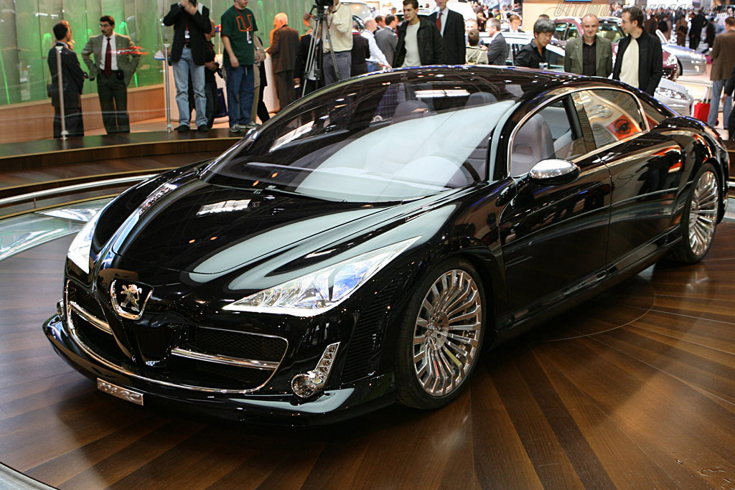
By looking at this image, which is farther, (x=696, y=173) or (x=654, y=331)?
(x=696, y=173)

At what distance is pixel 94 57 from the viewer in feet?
29.1

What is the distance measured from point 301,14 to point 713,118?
7.59m

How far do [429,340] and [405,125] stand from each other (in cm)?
111

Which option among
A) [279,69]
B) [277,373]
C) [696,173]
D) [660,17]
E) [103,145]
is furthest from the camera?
[660,17]

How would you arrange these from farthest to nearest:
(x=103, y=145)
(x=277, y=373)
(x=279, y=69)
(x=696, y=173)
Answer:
1. (x=279, y=69)
2. (x=103, y=145)
3. (x=696, y=173)
4. (x=277, y=373)

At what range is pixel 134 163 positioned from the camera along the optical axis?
26.3 ft

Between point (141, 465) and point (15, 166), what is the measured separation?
5.85 meters

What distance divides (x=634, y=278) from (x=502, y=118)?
1.83 m

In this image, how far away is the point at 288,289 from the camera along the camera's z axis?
2.38 meters

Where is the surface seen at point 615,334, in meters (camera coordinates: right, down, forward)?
(1.20, 0.44, 3.61)

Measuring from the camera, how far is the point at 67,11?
906 centimetres

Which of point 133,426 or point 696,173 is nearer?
point 133,426

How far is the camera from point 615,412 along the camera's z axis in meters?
2.84

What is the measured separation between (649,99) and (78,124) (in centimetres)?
680

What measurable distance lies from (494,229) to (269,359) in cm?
107

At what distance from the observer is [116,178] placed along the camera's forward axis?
7.19 m

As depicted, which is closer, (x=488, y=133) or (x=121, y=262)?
(x=121, y=262)

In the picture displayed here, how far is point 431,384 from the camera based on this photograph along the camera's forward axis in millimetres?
2713

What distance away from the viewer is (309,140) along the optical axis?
3.45 meters

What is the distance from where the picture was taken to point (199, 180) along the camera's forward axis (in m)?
3.28

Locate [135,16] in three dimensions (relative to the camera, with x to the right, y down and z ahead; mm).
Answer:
(-2980, -2938, 9531)

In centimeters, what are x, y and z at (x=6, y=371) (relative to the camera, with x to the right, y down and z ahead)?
(-149, 52, 306)
